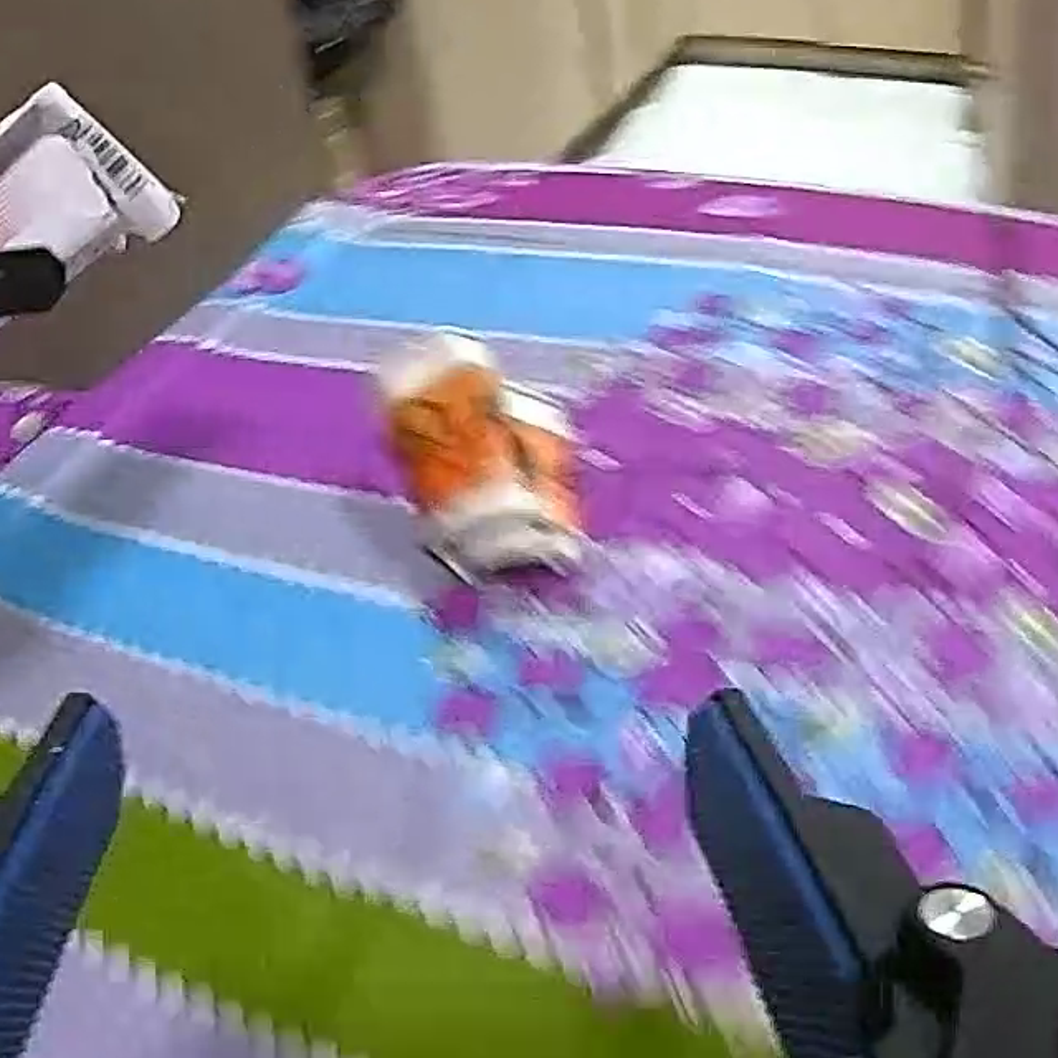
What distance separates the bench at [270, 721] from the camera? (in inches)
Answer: Estimated at 11.1 in.
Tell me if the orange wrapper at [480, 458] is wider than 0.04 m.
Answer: Yep.
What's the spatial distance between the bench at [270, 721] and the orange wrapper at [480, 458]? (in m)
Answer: It comes to 0.103 m.
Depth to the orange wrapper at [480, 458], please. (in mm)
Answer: About 316 mm.
